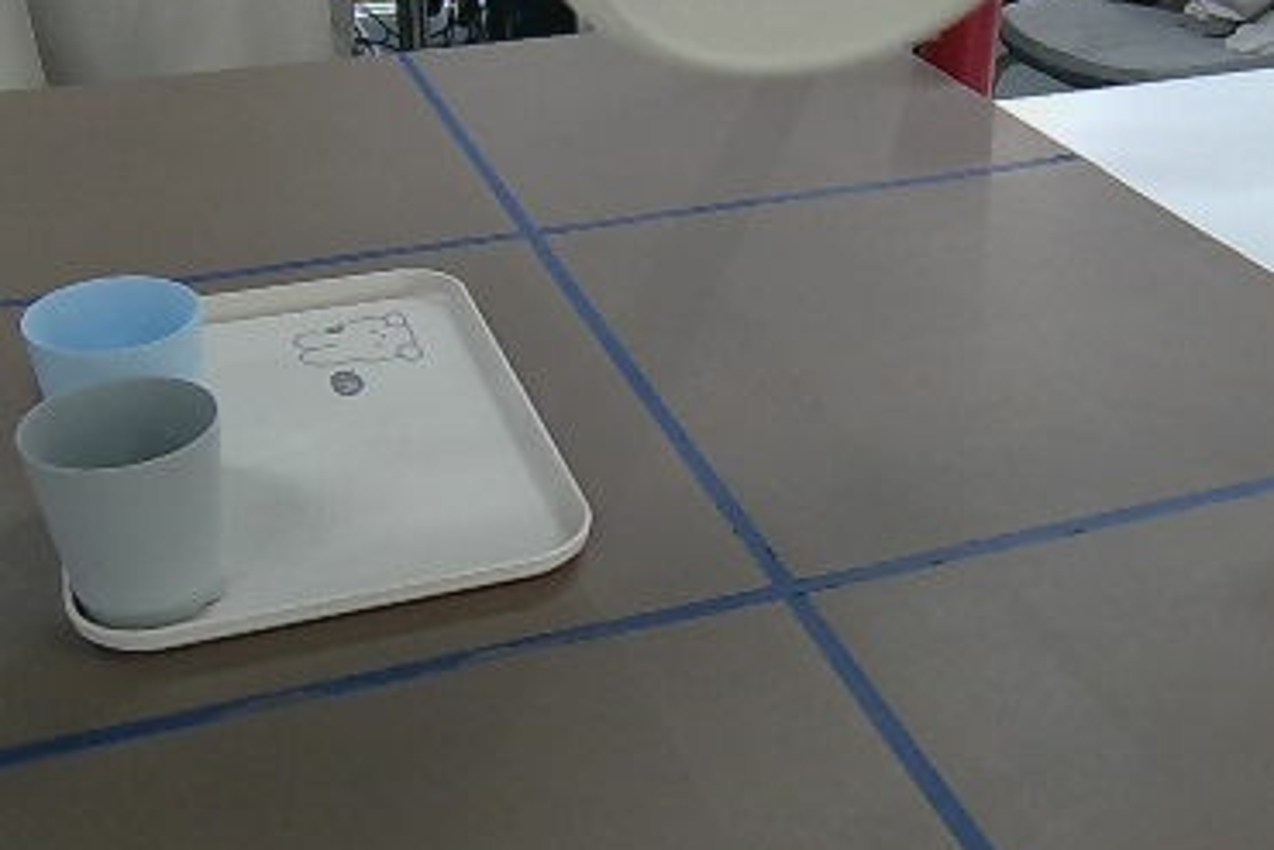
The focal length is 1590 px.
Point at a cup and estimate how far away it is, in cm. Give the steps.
Location: (122, 452)
Edge pixels: (111, 384), (145, 626)
Span in pixels = √((145 − 111)² + (626 − 384)²) = 244 px
Physical span ≈ 10.0 cm
Depth = focal length × physical span ÷ span in pixels = 1590 × 10.0 ÷ 244 = 65.2 cm
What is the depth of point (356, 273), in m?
0.95
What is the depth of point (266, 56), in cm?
184.7
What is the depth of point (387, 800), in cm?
56.6
